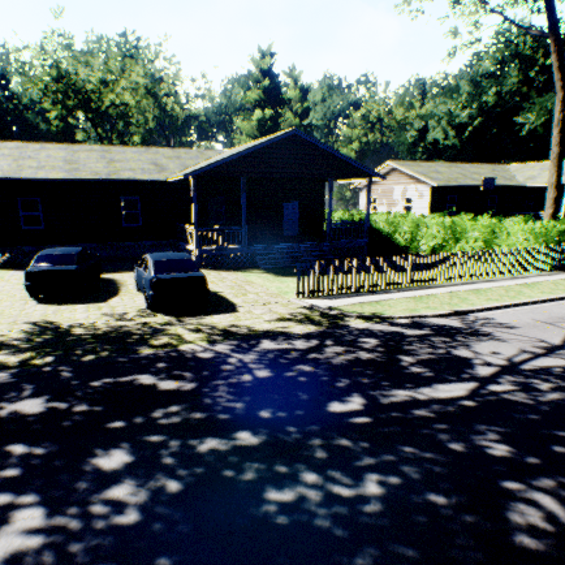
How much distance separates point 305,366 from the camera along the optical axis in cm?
866

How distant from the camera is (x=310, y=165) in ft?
73.1

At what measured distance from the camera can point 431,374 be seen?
8.36 meters

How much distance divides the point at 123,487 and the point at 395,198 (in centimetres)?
3949

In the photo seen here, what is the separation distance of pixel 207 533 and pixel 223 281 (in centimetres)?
1391

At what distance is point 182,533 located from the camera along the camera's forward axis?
422cm

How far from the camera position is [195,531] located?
4.24 m

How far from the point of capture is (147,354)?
9.20 meters

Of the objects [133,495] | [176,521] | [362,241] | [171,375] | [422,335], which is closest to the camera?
[176,521]

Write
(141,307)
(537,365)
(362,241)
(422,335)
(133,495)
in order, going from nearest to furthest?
(133,495)
(537,365)
(422,335)
(141,307)
(362,241)

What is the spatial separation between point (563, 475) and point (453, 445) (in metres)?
1.29

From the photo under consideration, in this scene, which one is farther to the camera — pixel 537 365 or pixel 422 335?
pixel 422 335

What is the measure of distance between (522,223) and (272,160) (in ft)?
41.1

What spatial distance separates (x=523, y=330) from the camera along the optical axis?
11361mm

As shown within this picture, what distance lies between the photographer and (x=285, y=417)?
21.7 ft

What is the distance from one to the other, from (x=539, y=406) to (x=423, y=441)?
2.54 meters

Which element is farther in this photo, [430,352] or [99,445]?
[430,352]

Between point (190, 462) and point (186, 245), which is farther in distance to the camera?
point (186, 245)

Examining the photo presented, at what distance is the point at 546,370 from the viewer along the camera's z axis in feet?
28.3

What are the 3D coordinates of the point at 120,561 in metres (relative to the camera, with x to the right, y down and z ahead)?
(-1.59, 2.73, 3.84)

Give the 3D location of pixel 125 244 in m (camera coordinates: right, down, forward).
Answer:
(-9.05, -2.17, 23.76)

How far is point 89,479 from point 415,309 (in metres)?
10.5

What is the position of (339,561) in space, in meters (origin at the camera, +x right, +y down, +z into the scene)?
(0.55, 2.73, 3.92)
